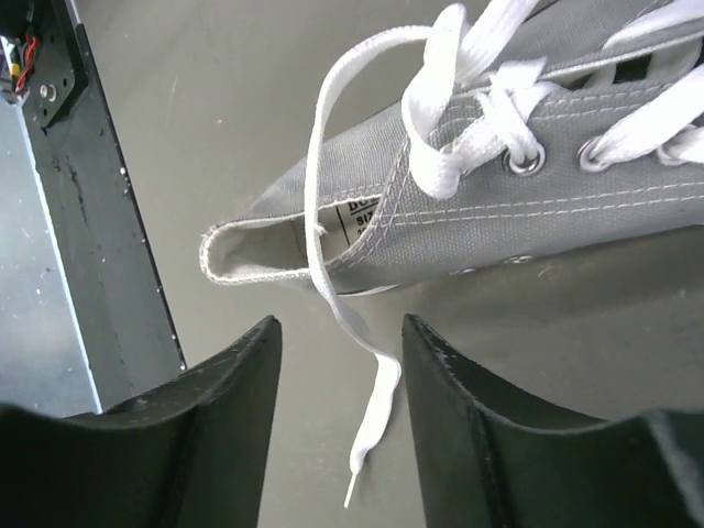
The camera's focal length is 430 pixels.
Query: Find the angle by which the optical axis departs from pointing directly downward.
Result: 33 deg
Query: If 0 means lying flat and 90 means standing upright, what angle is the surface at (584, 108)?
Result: 24 deg
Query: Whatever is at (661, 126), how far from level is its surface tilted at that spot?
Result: 12 deg
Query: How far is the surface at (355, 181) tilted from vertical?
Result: 66 deg
